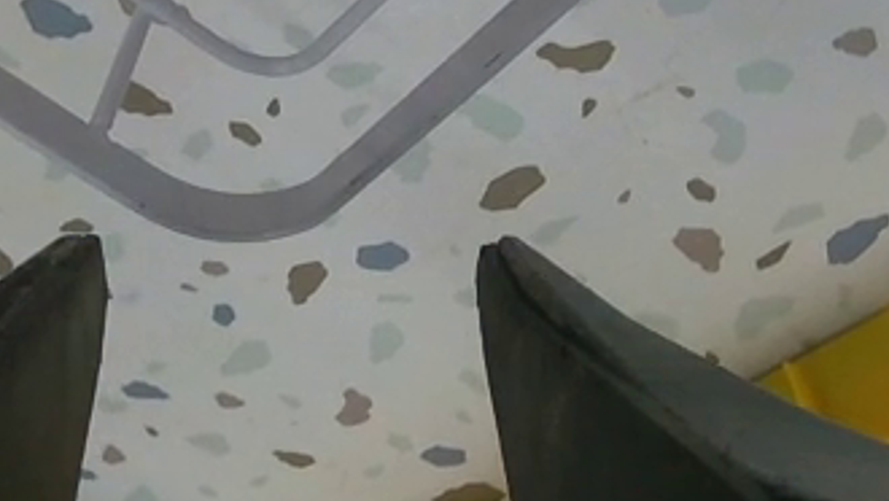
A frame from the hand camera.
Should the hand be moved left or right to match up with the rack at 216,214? left
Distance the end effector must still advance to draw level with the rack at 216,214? 1.4 centimetres
